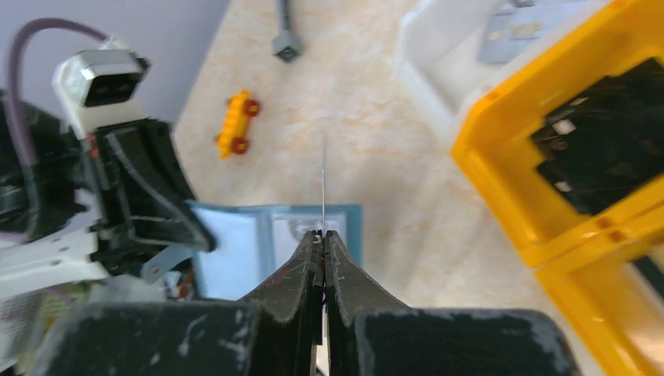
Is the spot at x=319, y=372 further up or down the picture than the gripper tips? down
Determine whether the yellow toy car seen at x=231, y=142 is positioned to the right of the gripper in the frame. no
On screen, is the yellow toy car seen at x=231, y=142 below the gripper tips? no
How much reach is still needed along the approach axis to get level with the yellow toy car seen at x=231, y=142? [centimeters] ~32.6 centimeters
